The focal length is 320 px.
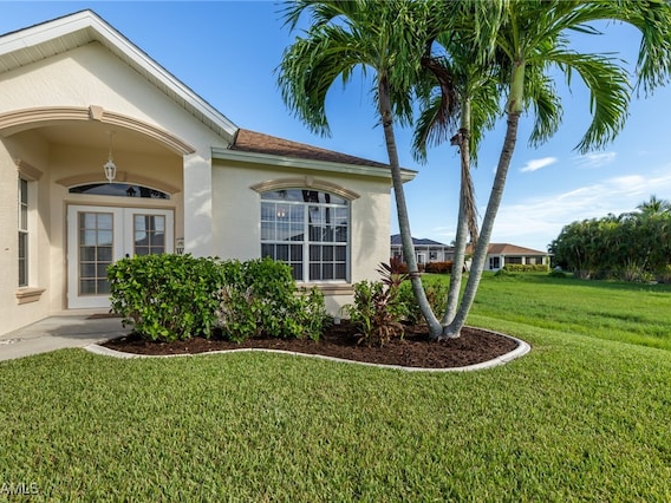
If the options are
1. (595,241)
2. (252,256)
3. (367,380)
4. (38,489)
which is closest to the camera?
(38,489)

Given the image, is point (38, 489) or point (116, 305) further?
point (116, 305)

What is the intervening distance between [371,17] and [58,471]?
22.3 feet

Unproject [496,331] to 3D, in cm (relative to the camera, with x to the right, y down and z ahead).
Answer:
(381, 188, 766)

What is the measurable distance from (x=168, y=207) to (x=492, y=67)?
27.9 feet

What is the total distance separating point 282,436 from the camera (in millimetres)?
3027

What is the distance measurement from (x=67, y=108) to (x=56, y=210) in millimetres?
3178

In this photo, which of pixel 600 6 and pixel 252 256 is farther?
pixel 252 256

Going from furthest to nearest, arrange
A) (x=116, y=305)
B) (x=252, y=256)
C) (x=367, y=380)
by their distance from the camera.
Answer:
(x=252, y=256), (x=116, y=305), (x=367, y=380)

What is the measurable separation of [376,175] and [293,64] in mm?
3940

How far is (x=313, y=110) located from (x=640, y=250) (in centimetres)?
3500

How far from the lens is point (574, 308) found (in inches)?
521

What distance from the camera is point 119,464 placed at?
260cm

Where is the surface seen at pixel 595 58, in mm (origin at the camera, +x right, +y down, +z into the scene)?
(4616, -3422, 5742)

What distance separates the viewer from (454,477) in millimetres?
2514

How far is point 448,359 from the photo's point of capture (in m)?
5.35

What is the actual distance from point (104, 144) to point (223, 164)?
10.9 feet

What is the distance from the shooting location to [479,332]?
717 centimetres

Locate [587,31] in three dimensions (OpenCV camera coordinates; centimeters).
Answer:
(413, -361, 531)

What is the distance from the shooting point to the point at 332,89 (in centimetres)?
703

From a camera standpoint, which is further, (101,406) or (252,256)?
(252,256)

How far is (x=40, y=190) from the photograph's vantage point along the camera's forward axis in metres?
7.73

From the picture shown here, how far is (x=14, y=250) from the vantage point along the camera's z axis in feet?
21.4
